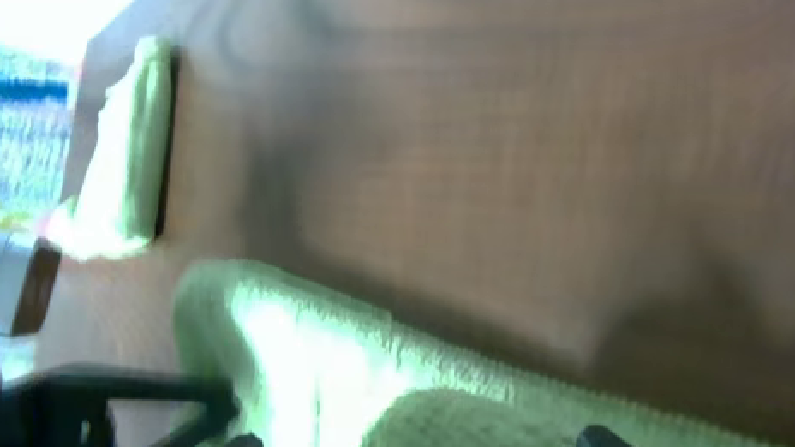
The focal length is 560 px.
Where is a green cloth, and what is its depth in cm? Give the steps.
Location: (101, 226)
Endpoints: (89, 258), (170, 71)
Size in the image = sqrt((170 - 89)**2 + (258 - 71)**2) = 204 px
Real size ~ 16.6 cm
Depth = focal length * real size / size in the image = 560 * 16.6 / 204 = 45.6 cm
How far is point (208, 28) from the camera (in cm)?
39.2
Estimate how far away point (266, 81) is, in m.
0.301
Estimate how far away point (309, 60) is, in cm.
26.5
